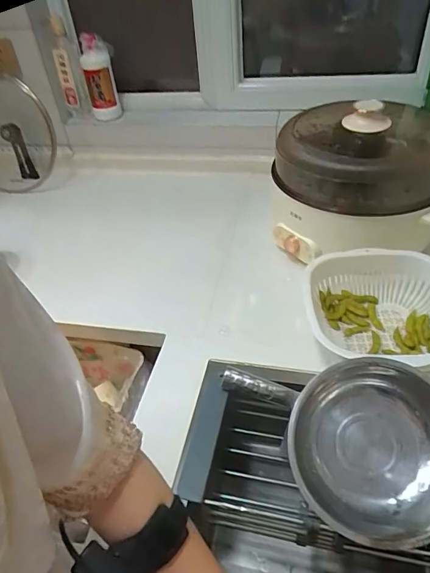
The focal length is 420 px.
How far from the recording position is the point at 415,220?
73.8 centimetres

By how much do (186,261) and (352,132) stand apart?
544 mm

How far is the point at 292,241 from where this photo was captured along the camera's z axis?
2.761 ft

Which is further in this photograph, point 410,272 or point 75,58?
point 75,58

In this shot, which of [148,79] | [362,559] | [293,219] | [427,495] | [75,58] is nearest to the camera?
[427,495]

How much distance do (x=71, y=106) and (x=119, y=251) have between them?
39.7 centimetres

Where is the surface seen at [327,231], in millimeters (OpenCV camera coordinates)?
(206, -100, 770)

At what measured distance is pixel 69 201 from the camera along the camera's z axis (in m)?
1.195

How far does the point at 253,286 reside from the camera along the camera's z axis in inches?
39.98

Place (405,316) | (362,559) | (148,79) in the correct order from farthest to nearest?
1. (148,79)
2. (405,316)
3. (362,559)

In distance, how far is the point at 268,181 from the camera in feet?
3.415

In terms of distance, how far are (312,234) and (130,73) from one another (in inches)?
34.61

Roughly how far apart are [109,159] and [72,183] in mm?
136

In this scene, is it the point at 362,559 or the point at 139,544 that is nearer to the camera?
the point at 139,544

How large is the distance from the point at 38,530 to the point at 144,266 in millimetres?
919

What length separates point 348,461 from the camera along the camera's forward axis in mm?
597

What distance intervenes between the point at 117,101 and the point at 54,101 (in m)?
0.160

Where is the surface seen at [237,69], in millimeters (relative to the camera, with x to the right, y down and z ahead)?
(57, -541, 1050)

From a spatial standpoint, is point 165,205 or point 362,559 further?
point 165,205

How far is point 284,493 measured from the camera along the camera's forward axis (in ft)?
1.994

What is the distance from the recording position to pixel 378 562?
0.626 m

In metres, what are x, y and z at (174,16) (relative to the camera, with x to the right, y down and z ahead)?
(-0.105, -0.702, 1.095)

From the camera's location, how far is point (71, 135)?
1123 millimetres
